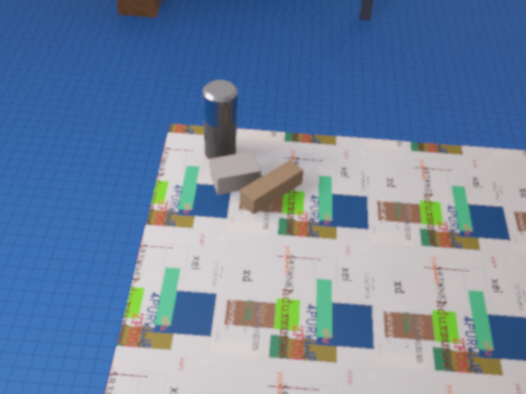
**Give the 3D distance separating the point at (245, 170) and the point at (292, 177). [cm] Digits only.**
7.5

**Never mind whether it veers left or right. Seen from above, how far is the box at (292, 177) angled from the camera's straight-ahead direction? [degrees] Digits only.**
45

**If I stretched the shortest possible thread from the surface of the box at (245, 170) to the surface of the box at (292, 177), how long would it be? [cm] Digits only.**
0.7

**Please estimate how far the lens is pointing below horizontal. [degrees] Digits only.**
45

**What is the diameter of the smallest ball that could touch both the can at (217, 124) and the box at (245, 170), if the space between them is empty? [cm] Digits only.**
1.9

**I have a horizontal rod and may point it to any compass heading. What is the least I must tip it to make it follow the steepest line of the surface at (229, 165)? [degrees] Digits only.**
0

